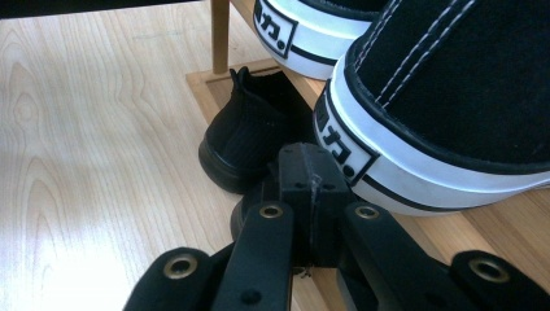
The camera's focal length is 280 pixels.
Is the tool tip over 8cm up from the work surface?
Yes.
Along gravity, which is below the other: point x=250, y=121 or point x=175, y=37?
Point x=175, y=37.
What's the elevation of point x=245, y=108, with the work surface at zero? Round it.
11cm.
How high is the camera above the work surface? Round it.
28cm.
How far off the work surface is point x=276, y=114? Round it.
11cm.
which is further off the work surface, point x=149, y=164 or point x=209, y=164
Point x=209, y=164.
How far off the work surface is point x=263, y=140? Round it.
9cm.
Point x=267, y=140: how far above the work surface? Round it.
9cm.
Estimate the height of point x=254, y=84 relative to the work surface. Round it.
12cm.
